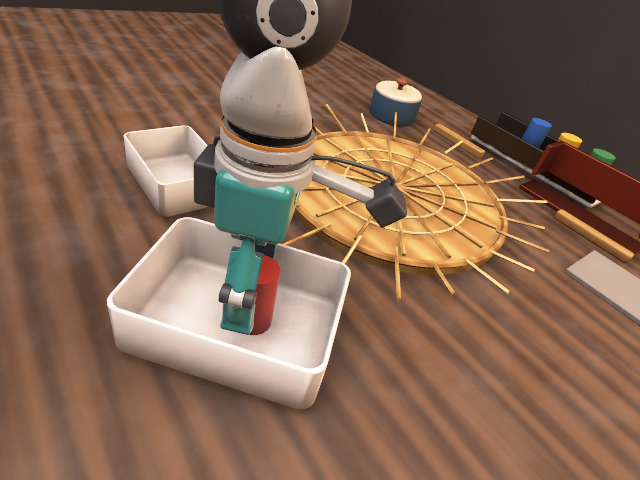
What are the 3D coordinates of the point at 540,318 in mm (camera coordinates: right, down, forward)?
(258, 92, 485)

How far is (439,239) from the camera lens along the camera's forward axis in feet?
1.785

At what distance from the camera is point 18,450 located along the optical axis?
0.286m

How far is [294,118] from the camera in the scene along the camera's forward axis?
0.238m

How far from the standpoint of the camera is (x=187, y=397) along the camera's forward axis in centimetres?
33.6

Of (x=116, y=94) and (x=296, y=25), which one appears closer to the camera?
(x=296, y=25)

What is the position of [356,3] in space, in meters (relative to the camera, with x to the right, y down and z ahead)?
(0.242, -1.565, 2.741)

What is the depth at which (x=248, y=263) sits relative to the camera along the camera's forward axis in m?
0.304

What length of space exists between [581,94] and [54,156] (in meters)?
2.079

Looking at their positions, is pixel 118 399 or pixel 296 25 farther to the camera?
pixel 118 399

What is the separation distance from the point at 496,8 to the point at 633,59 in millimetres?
681

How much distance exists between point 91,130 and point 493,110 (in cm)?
208.9

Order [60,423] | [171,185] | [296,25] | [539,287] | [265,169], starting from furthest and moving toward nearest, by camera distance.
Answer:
[539,287] → [171,185] → [60,423] → [265,169] → [296,25]

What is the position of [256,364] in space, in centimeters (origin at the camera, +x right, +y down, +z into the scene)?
(-4.8, 9.5, 31.5)

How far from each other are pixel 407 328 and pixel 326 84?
68.9 cm

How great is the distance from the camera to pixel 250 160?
0.257m

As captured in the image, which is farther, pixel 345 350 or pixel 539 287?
pixel 539 287

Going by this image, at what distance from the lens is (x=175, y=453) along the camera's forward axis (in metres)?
0.303

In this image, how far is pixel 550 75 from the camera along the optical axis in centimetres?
193.5

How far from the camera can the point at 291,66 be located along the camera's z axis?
21.8 centimetres

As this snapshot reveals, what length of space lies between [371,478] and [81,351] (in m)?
0.258

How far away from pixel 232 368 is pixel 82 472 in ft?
0.387

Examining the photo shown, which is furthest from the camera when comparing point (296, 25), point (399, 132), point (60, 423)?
point (399, 132)
